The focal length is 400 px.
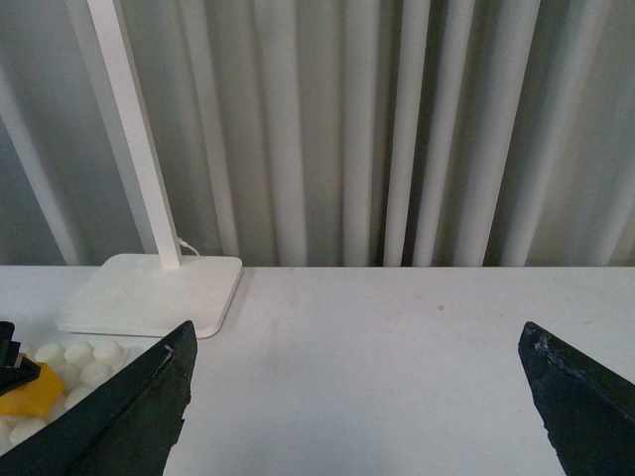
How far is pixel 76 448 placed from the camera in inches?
2.36

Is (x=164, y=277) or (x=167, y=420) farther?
(x=164, y=277)

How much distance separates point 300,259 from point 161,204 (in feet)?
0.753

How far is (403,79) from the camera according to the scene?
48.8 cm

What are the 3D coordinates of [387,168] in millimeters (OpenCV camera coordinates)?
(101, -109, 575)

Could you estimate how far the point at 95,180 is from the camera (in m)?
0.603

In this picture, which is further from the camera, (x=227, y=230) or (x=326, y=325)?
(x=227, y=230)

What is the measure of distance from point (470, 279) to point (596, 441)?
1.761ft

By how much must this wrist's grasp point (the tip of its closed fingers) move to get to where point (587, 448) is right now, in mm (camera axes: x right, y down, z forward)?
(46, 18, -23)

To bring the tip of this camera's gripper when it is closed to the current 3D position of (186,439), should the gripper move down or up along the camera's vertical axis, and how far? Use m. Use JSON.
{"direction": "down", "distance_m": 0.158}

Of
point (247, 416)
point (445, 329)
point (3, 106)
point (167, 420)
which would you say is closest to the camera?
point (167, 420)

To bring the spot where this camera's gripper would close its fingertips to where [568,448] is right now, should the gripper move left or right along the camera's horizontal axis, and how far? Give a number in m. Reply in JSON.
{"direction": "right", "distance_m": 0.045}

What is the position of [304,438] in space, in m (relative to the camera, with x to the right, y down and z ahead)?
(-0.013, 0.179, 0.360)

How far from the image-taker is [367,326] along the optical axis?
492 mm

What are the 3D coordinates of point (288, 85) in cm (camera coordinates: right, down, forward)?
(-3.8, -20.2, 50.7)

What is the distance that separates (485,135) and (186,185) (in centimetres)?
43.6

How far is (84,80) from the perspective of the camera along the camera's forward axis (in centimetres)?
53.0

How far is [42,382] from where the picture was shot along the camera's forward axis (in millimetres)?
351

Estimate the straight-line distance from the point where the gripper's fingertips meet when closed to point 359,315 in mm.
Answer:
420

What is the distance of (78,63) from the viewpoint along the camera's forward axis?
1.704 ft

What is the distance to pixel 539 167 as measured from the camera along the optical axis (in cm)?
52.7

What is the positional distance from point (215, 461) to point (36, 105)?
1.729 feet

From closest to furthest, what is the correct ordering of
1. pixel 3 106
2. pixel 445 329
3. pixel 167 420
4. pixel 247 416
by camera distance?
pixel 167 420 < pixel 247 416 < pixel 445 329 < pixel 3 106

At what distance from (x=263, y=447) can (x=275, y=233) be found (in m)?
0.354

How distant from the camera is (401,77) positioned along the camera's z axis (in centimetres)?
48.9

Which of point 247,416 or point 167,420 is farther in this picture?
point 247,416

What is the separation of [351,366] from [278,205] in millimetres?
271
